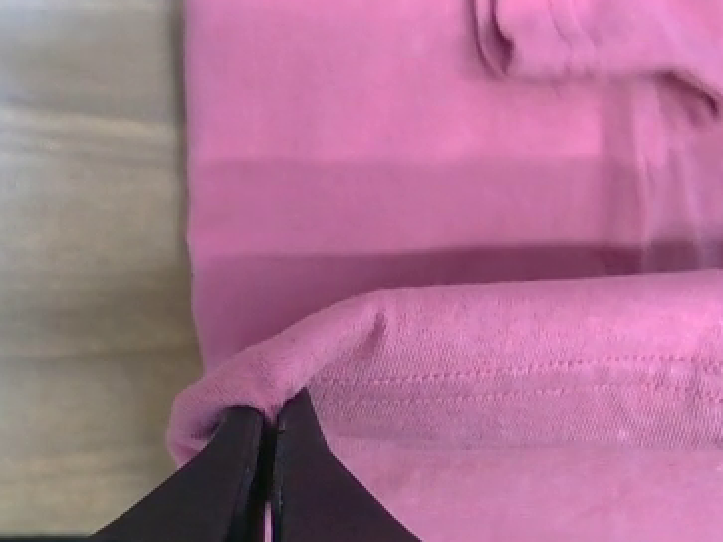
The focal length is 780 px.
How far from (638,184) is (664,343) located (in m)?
0.06

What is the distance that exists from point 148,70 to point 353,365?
0.08m

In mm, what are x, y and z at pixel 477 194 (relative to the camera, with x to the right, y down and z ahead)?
(28, -19, 197)

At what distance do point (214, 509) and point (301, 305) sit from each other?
0.10 metres

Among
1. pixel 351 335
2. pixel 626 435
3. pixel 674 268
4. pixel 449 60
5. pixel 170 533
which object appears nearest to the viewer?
pixel 170 533

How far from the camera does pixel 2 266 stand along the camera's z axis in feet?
0.57

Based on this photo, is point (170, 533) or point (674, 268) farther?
point (674, 268)

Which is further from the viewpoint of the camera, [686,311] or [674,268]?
[674,268]

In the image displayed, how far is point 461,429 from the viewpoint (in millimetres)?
164

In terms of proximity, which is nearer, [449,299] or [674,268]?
[449,299]

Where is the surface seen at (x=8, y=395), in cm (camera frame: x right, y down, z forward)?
(-8.4, 3.0, 17.9)

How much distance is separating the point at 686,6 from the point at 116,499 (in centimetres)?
19.1

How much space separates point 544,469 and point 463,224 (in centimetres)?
6.8

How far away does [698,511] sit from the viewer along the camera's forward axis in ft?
0.75

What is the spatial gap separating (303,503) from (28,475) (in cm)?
12.5

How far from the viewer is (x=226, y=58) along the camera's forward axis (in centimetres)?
17.4

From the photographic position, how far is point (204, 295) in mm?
184

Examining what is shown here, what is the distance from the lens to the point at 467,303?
0.514 ft

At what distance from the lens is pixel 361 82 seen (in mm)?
184

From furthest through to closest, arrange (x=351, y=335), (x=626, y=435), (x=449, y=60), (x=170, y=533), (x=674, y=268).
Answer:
1. (x=674, y=268)
2. (x=449, y=60)
3. (x=626, y=435)
4. (x=351, y=335)
5. (x=170, y=533)

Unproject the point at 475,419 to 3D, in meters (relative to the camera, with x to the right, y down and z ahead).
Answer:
(0.023, 0.031, 0.162)

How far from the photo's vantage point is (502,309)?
0.16 meters

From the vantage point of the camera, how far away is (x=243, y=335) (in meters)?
0.19
